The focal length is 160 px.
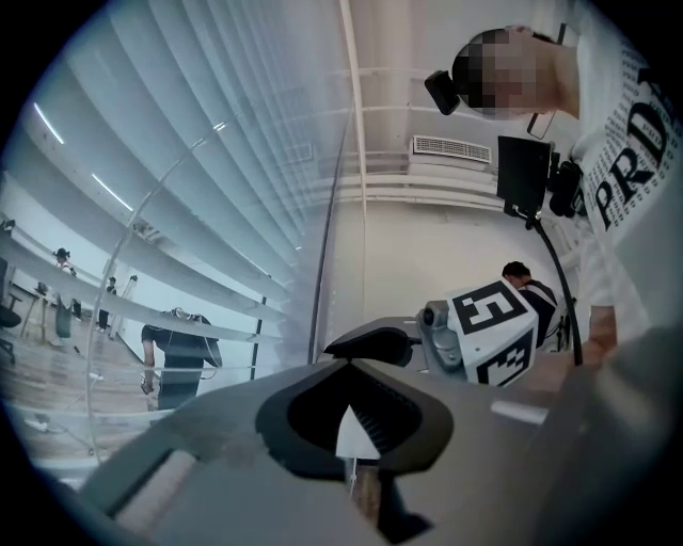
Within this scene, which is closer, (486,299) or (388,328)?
(486,299)

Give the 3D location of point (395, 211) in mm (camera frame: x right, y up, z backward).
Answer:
(593, 702, -1717)

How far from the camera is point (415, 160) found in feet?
3.946

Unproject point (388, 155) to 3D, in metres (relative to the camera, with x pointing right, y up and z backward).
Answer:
(0.464, 1.200, -1.385)

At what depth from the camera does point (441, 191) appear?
1.389 metres

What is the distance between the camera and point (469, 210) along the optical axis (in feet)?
5.433

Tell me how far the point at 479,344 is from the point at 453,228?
195.4 centimetres

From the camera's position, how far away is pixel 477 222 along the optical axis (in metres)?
1.581

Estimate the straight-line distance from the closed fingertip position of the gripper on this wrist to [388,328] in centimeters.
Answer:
8.2

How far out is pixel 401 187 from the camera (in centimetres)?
140.2

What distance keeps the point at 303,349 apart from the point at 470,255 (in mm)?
1895

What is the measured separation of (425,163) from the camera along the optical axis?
1.219 m

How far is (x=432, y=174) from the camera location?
1268 mm

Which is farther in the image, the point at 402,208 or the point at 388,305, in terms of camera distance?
the point at 402,208

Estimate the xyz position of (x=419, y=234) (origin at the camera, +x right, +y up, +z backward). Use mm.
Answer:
(809, 414, -1580)

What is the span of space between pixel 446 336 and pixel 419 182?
1598 millimetres

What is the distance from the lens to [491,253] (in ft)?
4.637

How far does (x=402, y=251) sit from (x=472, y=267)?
0.756 metres

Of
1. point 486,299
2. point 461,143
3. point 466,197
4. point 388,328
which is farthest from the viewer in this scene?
point 466,197

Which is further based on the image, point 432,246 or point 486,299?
point 432,246

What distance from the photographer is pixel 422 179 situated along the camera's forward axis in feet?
4.193

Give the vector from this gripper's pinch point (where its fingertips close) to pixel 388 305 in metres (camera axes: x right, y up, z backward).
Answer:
(0.388, -0.226, -1.237)

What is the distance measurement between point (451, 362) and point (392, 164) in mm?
1854

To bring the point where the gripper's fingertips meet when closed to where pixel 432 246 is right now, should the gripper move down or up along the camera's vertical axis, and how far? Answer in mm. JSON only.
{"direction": "up", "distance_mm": 324}

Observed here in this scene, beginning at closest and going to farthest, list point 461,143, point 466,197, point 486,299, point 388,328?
1. point 486,299
2. point 388,328
3. point 461,143
4. point 466,197
